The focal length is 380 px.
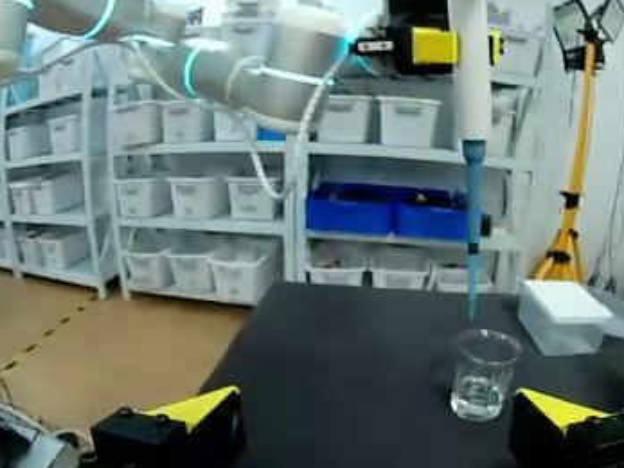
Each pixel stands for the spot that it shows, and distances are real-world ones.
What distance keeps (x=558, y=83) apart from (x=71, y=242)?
3512 mm

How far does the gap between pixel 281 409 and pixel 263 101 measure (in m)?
0.373

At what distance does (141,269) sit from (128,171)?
81.7 cm

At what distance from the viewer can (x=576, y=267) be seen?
172.9 cm

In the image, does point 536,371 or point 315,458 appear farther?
point 536,371

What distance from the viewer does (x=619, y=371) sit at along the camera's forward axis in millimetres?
365

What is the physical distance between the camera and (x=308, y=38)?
0.427 m

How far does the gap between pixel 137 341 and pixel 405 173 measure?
1.818m

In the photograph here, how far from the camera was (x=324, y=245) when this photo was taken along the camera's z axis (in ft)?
7.184

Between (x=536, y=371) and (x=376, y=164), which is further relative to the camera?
(x=376, y=164)

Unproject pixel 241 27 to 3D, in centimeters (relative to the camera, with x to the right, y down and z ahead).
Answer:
(-40.7, -107.6, 177.3)

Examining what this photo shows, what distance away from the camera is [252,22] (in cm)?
174.8

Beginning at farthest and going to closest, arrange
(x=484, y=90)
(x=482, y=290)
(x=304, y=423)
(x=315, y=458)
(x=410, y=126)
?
(x=482, y=290) → (x=410, y=126) → (x=304, y=423) → (x=315, y=458) → (x=484, y=90)

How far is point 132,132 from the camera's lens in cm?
194.6

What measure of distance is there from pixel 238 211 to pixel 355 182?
0.744 m

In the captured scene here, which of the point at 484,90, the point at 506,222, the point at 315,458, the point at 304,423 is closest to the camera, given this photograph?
the point at 484,90

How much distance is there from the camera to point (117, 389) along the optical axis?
1456 mm

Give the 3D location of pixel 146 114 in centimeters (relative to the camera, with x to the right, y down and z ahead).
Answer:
(-93.0, -65.8, 188.8)

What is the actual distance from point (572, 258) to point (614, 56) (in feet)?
4.662

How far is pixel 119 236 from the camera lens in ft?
7.224

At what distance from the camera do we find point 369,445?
320 millimetres

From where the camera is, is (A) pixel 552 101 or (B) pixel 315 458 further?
(A) pixel 552 101

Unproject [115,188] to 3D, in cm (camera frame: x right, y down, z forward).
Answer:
(-120.3, -29.0, 208.5)
